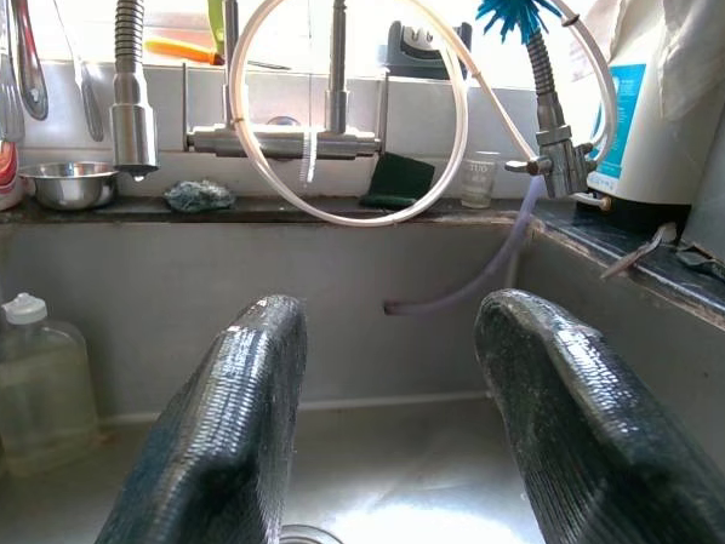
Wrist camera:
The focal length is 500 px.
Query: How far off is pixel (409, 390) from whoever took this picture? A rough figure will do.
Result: 23 inches
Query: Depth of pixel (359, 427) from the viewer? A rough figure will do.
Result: 21 inches
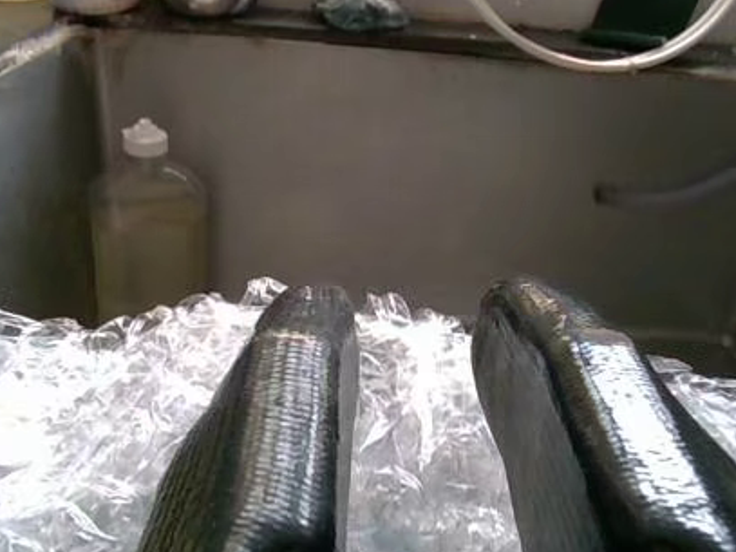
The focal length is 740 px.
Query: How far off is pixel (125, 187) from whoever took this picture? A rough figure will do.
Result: 20 inches
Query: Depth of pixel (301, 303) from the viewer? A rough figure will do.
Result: 3 inches
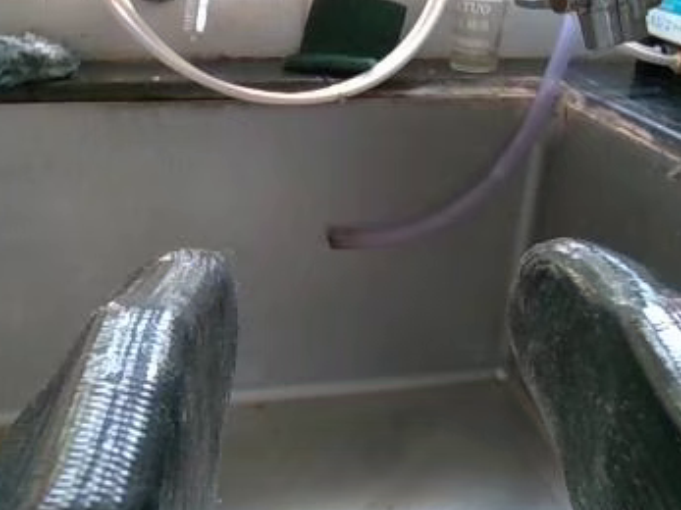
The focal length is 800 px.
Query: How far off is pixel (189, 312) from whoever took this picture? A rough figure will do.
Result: 3 inches
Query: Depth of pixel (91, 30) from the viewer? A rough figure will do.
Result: 19 inches
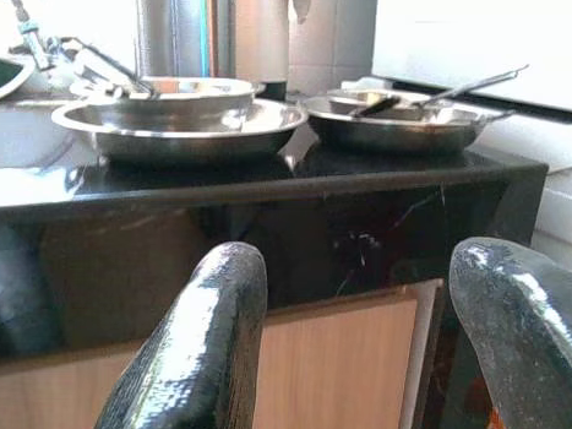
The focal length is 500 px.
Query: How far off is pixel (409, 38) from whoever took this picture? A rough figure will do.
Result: 28 inches
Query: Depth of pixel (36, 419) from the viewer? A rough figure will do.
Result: 14 inches
